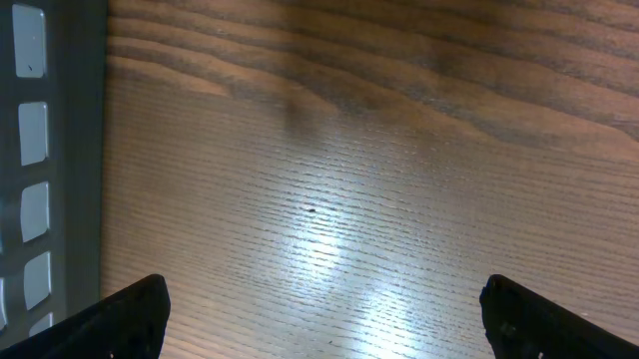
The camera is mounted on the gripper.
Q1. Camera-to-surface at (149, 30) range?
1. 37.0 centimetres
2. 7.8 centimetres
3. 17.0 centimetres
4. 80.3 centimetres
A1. 3

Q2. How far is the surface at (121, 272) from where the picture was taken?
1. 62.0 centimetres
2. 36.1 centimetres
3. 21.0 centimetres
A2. 3

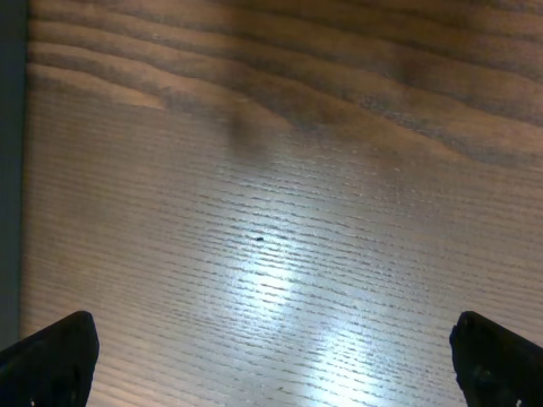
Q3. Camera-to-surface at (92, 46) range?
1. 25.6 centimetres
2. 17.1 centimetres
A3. 2

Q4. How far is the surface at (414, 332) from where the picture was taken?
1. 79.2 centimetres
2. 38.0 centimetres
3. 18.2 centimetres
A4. 3

